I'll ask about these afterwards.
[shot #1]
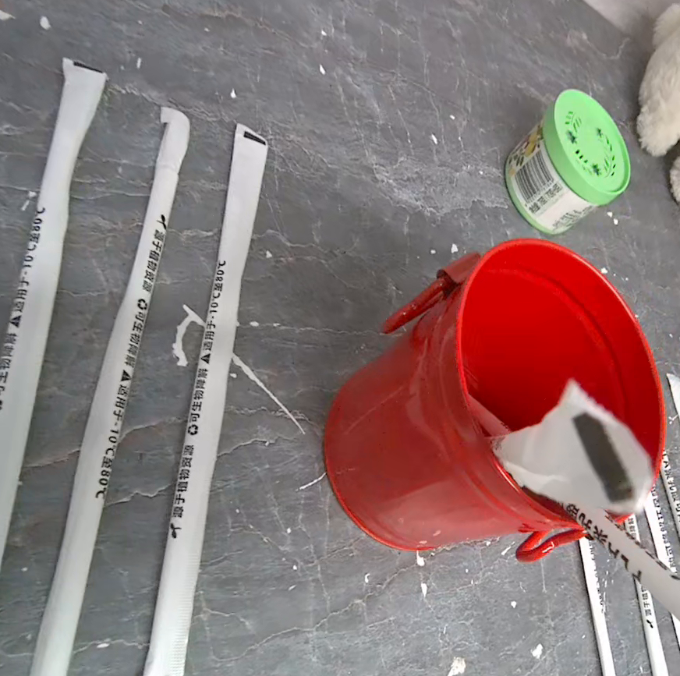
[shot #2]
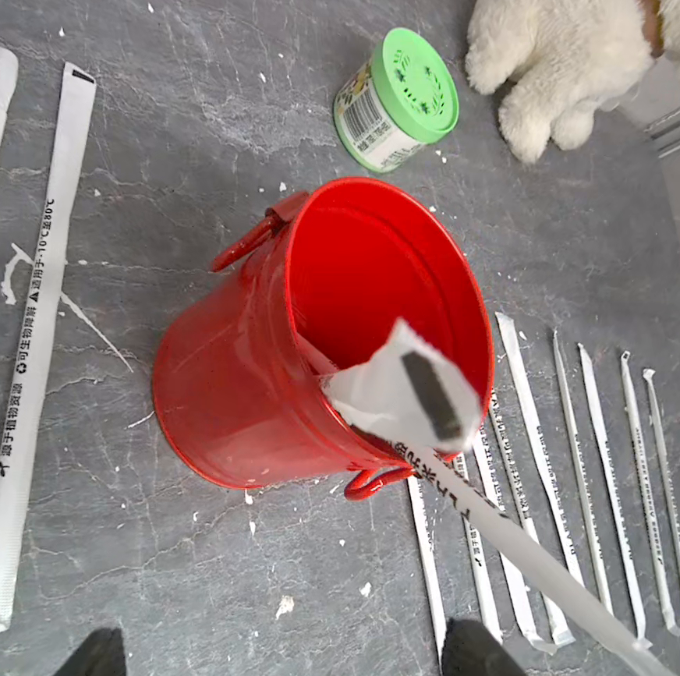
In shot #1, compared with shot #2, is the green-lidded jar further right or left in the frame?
right

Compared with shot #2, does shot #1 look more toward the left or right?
left

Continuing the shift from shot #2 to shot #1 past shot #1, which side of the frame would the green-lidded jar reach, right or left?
right

